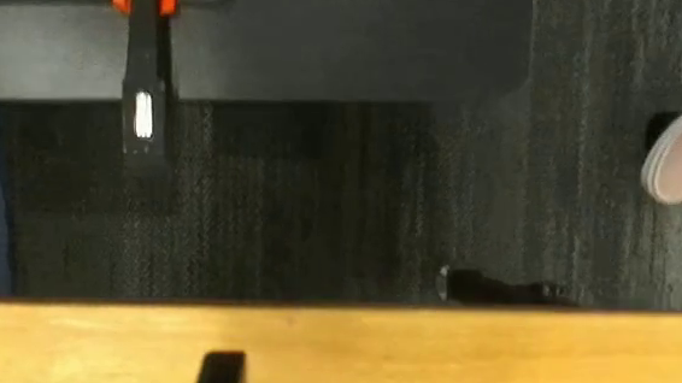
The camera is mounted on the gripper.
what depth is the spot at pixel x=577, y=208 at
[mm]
Roughly 1262 mm from the viewpoint.
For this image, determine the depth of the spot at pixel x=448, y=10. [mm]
That's 457 mm.
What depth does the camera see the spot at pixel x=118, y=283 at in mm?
Approximately 1166 mm.
